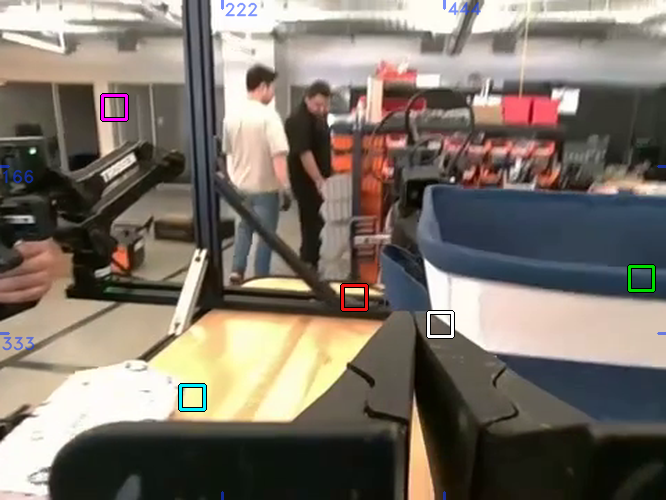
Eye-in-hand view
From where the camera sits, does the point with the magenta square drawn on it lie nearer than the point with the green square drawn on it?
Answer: No
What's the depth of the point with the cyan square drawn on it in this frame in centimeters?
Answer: 54.5 centimetres
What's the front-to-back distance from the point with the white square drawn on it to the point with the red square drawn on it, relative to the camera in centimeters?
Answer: 70.3 centimetres
